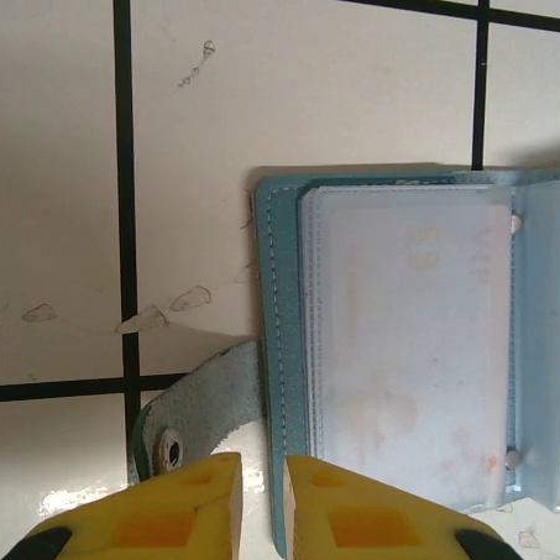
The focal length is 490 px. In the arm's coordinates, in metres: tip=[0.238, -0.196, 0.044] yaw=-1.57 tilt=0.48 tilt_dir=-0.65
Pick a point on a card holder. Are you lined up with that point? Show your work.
Card holder: pixel (407, 359)
Where the gripper would land: (224, 422)
Gap right in the image: about 0.051 m
Gap up in the image: about 0.014 m
Image right, in the arm's axes = (cos(yaw), sin(yaw)) = (cos(-1.57), sin(-1.57)) = (0.001, -1.000)
Image up, in the arm's axes = (-sin(yaw), cos(yaw)) = (1.000, 0.001)
Move = gap right * image right + gap up * image up = 0.051 * (0.001, -1.000) + 0.014 * (1.000, 0.001) = (0.014, -0.051) m
New position = tip + move = (0.238, -0.196) + (0.014, -0.051) = (0.252, -0.247) m
Length of the move = sqrt(0.014^2 + (-0.051)^2) = 0.053 m
Lined up (within 0.02 m)? 0.053 >= 0.02, so no
